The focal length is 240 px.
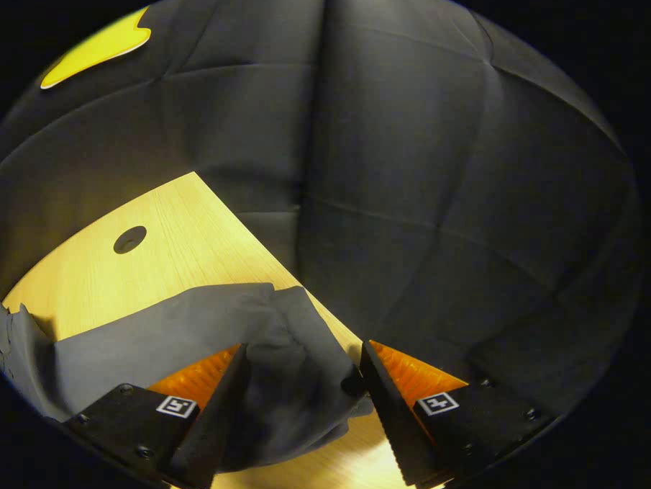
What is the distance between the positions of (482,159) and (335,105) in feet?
0.88

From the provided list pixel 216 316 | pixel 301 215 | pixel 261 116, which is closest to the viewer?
pixel 216 316

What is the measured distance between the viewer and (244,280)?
19.8 centimetres

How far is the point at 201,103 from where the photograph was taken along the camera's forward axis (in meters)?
0.24

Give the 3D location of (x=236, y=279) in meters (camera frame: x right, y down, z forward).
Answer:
(-0.082, 0.036, 0.199)

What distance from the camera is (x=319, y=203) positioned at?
0.46 meters

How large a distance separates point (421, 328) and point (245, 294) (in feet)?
1.56

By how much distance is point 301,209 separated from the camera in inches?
19.48

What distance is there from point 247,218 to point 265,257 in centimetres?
27.5

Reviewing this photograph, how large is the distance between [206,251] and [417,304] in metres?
0.44

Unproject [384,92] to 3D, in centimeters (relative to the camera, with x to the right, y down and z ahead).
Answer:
(10.4, -27.7, 28.8)

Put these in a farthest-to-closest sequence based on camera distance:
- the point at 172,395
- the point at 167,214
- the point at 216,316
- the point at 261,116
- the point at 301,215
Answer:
the point at 301,215 → the point at 261,116 → the point at 167,214 → the point at 216,316 → the point at 172,395

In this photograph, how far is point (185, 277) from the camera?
19.2 cm

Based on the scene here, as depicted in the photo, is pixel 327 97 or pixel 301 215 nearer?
pixel 327 97

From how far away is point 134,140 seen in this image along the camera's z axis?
20.4cm

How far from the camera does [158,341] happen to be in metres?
0.13

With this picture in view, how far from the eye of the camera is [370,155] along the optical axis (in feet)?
1.19

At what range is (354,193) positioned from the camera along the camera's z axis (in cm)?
41.3

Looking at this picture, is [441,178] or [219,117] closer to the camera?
[219,117]

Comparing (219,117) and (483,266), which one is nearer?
(219,117)

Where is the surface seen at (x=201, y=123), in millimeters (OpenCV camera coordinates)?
(-181, -212, 268)

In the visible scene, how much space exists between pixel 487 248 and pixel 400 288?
209 mm

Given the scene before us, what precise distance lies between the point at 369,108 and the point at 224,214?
296 millimetres
